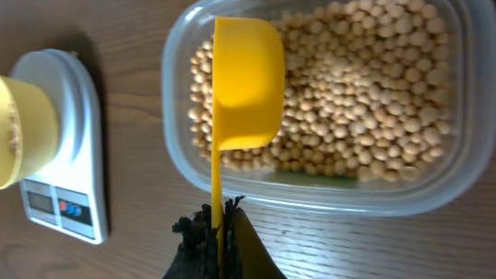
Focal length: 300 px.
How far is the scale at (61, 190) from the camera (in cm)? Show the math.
Real size ≈ 21.9 cm
Edges: (52, 50), (67, 234)
Apparent size = √((67 − 52)² + (234 − 50)²) = 185 px
Distance from the camera = focal length × real size / apparent size = 300 × 21.9 / 185 = 35.5 cm
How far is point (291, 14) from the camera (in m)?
0.167
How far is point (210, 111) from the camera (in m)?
0.193
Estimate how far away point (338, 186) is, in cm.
15.2
